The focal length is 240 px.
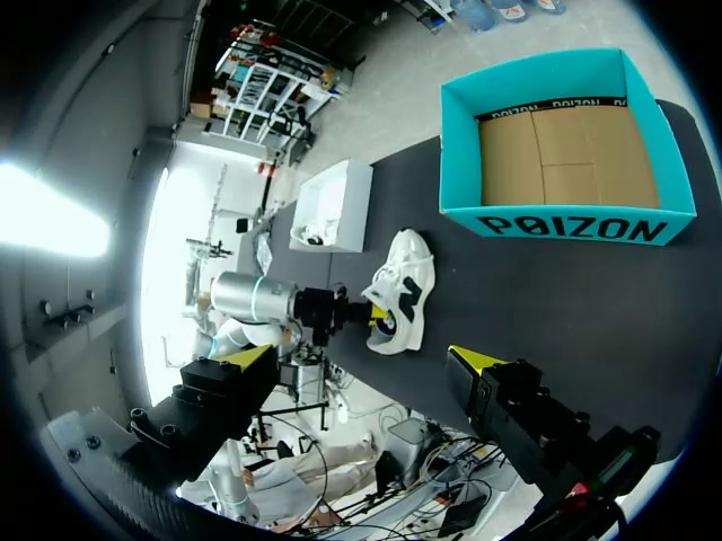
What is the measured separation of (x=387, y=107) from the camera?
205.4 cm

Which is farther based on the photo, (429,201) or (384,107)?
(384,107)

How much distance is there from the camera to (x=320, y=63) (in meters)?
2.597

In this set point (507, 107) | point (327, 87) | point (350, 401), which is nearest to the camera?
point (507, 107)

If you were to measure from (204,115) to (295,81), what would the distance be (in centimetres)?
228.1

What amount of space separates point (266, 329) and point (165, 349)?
6.412 ft

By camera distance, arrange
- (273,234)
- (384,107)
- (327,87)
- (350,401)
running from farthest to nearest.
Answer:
(327,87), (384,107), (350,401), (273,234)

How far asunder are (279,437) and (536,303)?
4.503 m

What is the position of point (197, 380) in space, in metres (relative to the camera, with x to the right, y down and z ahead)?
(-0.061, 0.043, 0.066)

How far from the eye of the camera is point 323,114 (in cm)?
333.7

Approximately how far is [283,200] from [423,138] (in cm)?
314.4

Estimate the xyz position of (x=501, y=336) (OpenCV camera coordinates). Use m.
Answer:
(0.258, 0.132, 0.379)

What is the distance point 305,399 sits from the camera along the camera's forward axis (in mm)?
2027

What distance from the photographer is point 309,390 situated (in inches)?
80.84

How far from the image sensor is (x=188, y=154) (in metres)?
3.722

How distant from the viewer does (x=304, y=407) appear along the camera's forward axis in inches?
77.50

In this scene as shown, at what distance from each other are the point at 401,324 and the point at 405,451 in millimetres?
991

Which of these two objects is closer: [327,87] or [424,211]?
[424,211]

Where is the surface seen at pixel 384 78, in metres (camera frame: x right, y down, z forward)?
(0.247, -2.206, 2.168)

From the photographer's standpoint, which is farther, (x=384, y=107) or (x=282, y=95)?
(x=282, y=95)

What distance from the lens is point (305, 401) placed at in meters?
2.028

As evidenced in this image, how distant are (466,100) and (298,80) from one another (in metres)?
3.342

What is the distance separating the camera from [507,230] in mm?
347
